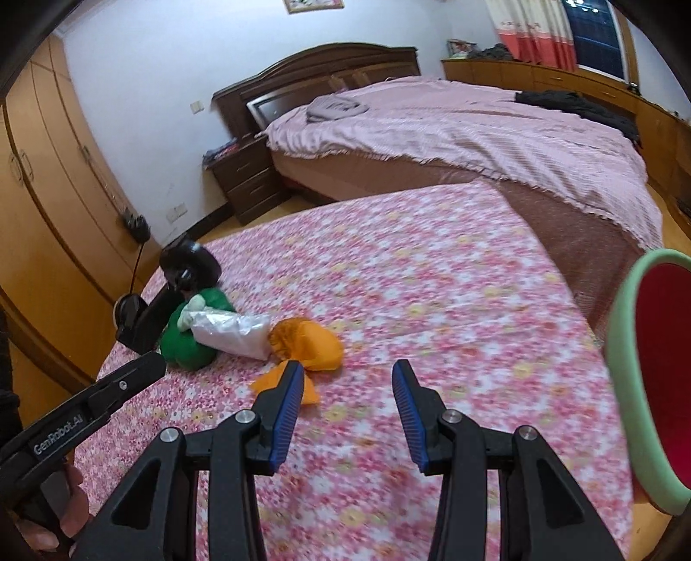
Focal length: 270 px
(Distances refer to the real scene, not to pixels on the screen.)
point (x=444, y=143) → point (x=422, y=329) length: 0.685 metres
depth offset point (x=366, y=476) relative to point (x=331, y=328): -0.077 metres
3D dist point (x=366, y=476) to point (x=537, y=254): 0.222 metres
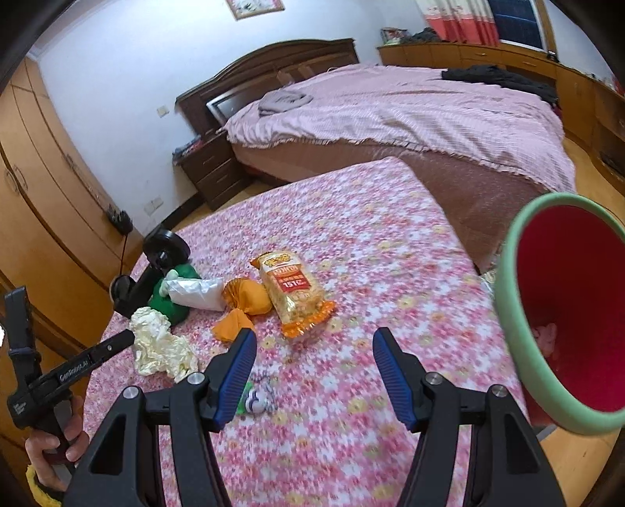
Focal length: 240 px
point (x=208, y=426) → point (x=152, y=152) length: 2.178 metres
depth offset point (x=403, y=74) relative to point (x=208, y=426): 1.190 metres
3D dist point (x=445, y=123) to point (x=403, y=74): 1.357 metres
